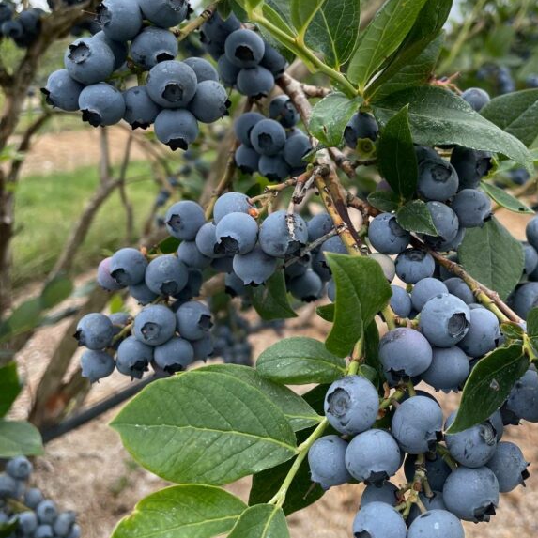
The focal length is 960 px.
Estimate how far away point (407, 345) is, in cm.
26.4
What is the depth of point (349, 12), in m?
0.298
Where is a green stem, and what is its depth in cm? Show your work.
Location: (304, 53)
Opposite edges: (252, 12), (357, 94)
Apparent size = √((357 − 252)² + (94 − 12)²) = 133 px
Actual size ≈ 3.9 cm
Distance = focal length × actual size / apparent size = 960 × 3.9 / 133 = 28.2 cm
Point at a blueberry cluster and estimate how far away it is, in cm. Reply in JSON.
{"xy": [146, 57], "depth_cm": 29.1}
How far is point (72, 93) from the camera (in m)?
0.294
